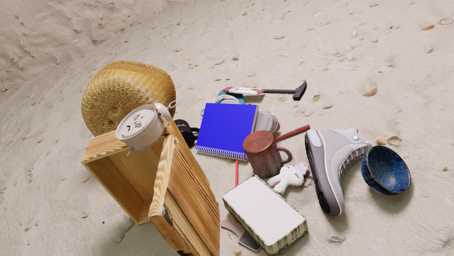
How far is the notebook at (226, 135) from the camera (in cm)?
103.4
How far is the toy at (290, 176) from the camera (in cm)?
84.7
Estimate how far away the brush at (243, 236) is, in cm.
78.7
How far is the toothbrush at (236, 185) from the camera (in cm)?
89.7
